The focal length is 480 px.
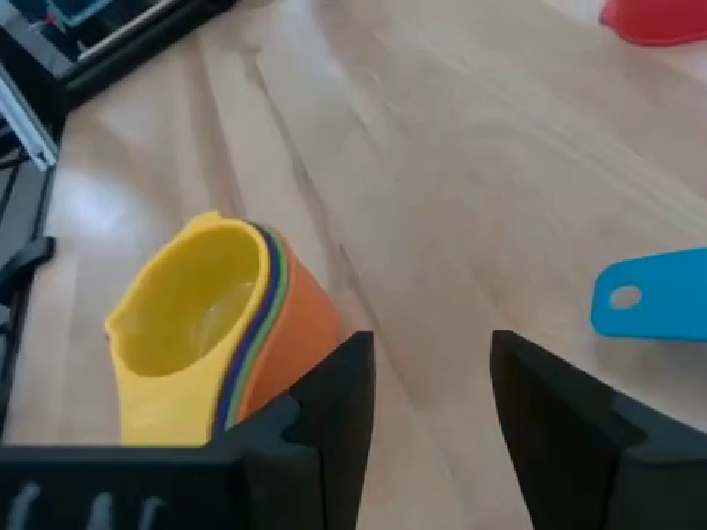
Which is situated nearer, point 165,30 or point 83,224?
point 83,224

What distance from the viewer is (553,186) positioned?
214 mm

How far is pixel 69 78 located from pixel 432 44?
465 millimetres

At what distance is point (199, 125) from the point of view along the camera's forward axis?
41.1cm

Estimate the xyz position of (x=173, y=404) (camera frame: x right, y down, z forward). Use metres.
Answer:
(-0.059, 0.046, 0.160)

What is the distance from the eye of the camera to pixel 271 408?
6.9 cm

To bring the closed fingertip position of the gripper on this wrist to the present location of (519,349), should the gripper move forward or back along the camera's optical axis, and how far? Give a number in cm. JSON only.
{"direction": "back", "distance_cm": 1.8}

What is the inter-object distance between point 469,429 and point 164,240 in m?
0.248

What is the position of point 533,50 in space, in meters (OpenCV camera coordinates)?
(0.106, -0.126, 0.274)

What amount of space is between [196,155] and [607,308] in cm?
32.4

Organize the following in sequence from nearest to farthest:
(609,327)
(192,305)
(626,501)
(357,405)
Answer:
(626,501), (357,405), (609,327), (192,305)

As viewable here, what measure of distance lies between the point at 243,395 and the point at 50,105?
1.811 feet

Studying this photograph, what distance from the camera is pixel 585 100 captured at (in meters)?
0.234

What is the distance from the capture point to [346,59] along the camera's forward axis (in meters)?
0.365

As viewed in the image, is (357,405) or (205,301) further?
(205,301)

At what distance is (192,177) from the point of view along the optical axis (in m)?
0.365

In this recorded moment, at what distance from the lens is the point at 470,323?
0.195 metres

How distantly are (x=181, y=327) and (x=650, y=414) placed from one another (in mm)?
185

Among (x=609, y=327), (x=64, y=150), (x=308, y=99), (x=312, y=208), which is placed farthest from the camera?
(x=64, y=150)

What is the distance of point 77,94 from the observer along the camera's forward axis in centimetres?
57.1

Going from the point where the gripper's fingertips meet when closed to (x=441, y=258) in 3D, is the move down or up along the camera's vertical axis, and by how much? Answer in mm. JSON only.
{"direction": "up", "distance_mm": 22}

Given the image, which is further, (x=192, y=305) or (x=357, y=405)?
(x=192, y=305)

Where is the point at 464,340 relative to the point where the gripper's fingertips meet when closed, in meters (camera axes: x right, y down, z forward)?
(0.028, 0.012, 0.084)

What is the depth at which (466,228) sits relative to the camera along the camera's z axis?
22.3cm

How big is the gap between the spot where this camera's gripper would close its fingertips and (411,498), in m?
0.086

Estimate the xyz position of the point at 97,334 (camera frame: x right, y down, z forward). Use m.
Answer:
(-0.158, 0.043, 0.305)

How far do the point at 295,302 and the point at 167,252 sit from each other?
6.5 cm
